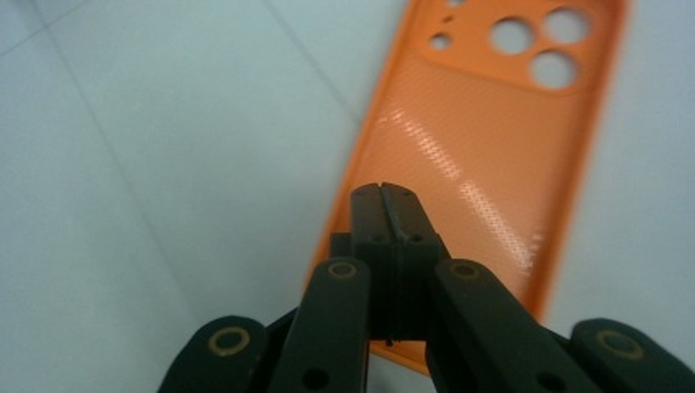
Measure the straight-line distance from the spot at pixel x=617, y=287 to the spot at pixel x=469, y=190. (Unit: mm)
Approximately 57 mm
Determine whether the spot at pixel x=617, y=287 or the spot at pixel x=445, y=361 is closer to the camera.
The spot at pixel x=445, y=361
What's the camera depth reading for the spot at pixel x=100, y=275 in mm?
Approximately 141 mm
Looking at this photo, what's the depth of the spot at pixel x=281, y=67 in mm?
Approximately 151 mm
